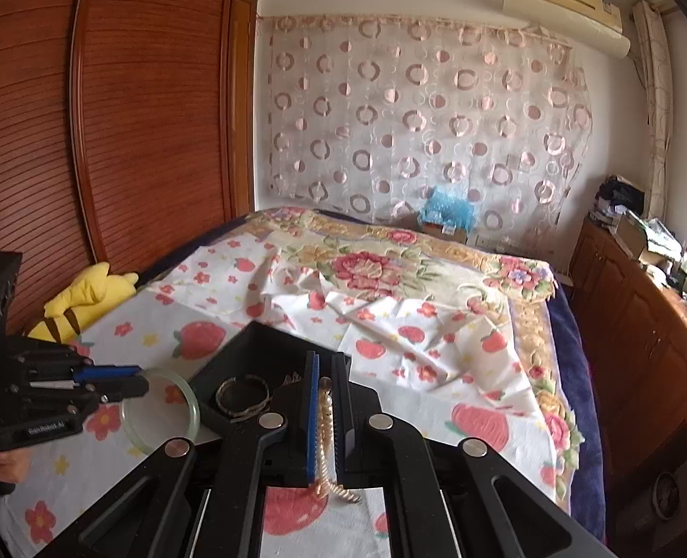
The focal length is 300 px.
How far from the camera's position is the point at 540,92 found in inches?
51.06

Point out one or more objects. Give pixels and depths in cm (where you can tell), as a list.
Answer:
- yellow plush toy [82, 300]: 50.7 cm
- metal bangle [242, 394]
- pearl bead necklace [324, 447]
- box [253, 344]: 34.3 cm

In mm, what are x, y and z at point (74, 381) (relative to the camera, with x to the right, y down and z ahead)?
(-199, 75, 147)

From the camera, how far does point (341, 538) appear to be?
0.19 meters

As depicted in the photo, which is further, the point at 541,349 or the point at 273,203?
the point at 273,203

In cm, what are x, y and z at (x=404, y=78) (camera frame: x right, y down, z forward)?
(40.5, -127.8, 159.2)

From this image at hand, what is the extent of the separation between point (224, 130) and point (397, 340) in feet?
3.69

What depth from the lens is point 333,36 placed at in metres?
1.56

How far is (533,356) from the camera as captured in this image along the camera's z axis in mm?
757

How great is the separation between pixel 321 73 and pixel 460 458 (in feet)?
7.28

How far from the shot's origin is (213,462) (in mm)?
65

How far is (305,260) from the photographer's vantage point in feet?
3.79

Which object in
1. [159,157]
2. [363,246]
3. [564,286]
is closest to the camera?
[159,157]

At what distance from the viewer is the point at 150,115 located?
775 millimetres

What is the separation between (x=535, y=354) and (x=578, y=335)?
29.0 centimetres

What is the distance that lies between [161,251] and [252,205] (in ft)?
4.73

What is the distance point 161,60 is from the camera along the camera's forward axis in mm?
711

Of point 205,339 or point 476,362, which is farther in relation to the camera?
point 476,362
